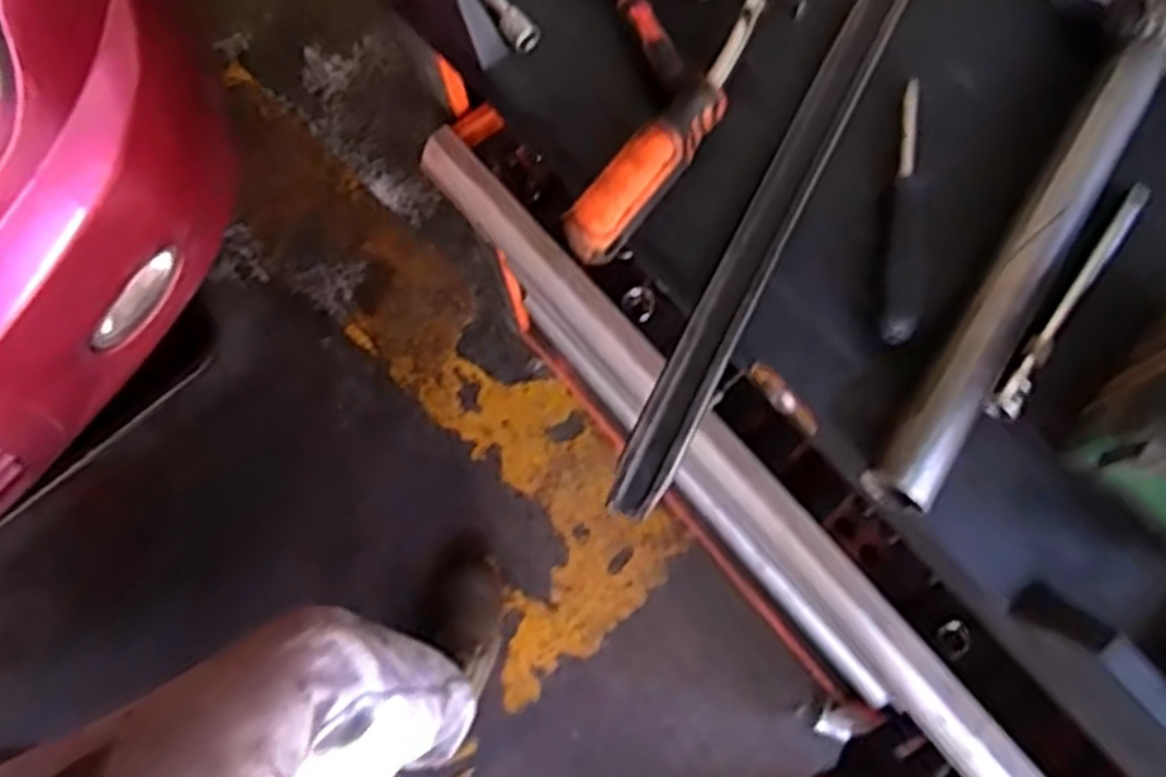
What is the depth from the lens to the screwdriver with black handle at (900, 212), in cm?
44.7
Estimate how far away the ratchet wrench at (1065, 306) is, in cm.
42.6
